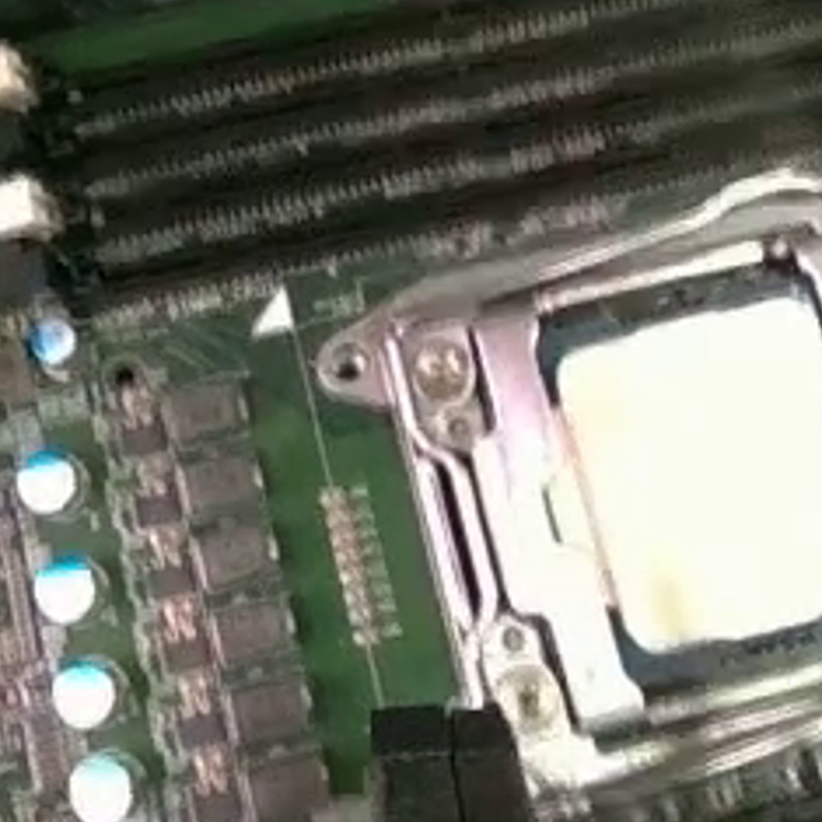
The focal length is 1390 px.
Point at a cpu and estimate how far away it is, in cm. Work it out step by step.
Location: (722, 466)
Endpoints: (689, 315), (781, 627)
Span in pixels = √((781 - 689)² + (627 - 315)²) = 325 px
Physical span ≈ 4.4 cm
Depth = focal length × physical span / span in pixels = 1390 × 4.4 / 325 = 18.8 cm
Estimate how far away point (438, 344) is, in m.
0.200
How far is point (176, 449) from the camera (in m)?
0.197
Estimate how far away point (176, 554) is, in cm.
19.5
